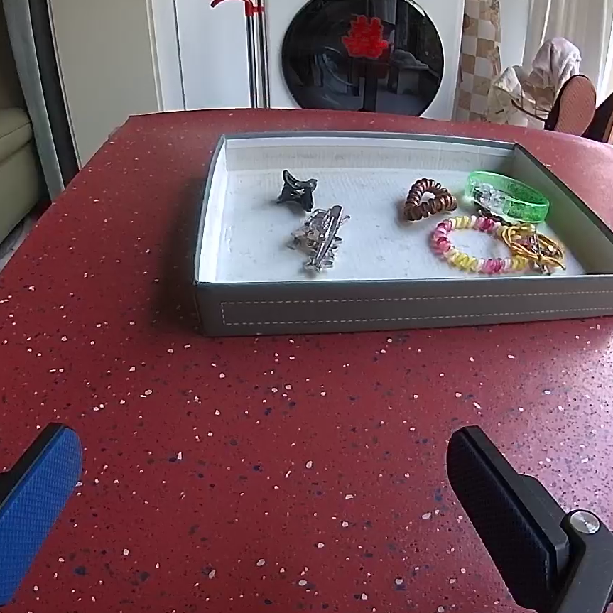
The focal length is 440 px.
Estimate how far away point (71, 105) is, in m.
0.992
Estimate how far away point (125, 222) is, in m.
0.338
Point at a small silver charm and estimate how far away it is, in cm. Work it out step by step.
Position in the image: (319, 240)
Endpoints: (297, 228), (340, 243)
Apparent size = sqrt((340 - 297)**2 + (243 - 228)**2) = 46 px
Physical size ~ 3.1 cm
Depth = focal length * physical size / apparent size = 440 * 3.1 / 46 = 29.7 cm
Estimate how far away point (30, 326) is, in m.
0.251
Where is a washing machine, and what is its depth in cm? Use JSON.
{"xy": [362, 15], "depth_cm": 105.6}
